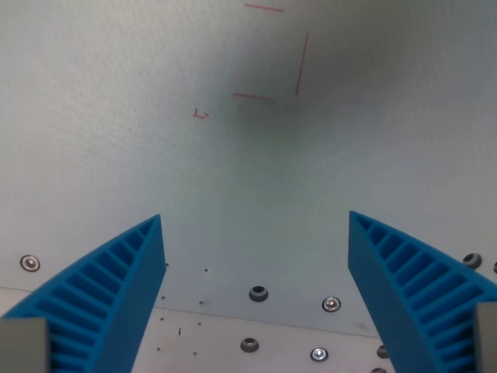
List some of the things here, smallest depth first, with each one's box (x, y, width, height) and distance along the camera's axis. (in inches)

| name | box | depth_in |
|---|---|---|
| silver metal screw | [20, 255, 20, 17] | 17.0 |
| black rubber grommet | [463, 253, 19, 17] | 17.0 |
| black rubber grommet | [249, 286, 20, 16] | 17.5 |
| silver metal screw | [322, 297, 19, 15] | 17.7 |
| black rubber grommet | [240, 338, 19, 15] | 18.4 |
| silver metal screw | [311, 347, 17, 15] | 18.5 |
| black rubber grommet | [377, 345, 12, 14] | 18.5 |

